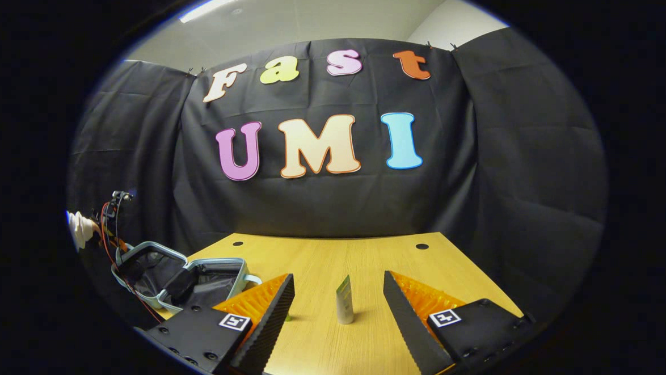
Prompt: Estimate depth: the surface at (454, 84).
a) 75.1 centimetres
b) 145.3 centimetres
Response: a

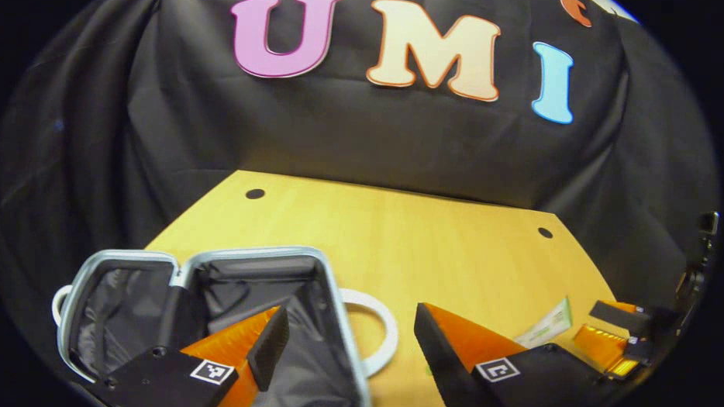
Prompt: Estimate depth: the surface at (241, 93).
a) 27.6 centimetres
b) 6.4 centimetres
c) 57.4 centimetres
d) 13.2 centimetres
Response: c

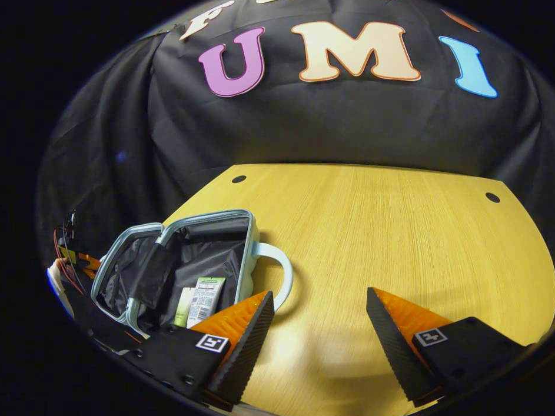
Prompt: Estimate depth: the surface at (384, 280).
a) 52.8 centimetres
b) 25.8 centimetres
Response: b

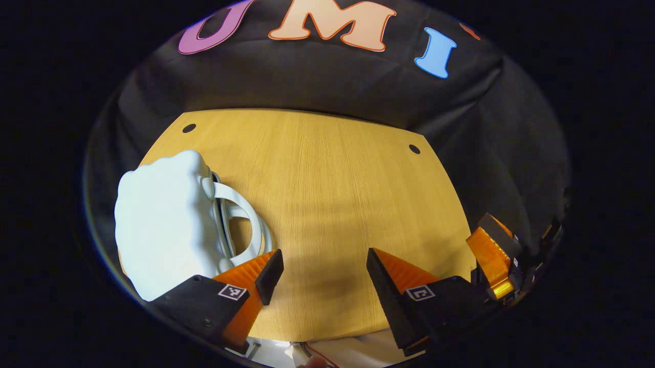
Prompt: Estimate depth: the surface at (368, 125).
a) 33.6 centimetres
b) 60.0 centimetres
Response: b

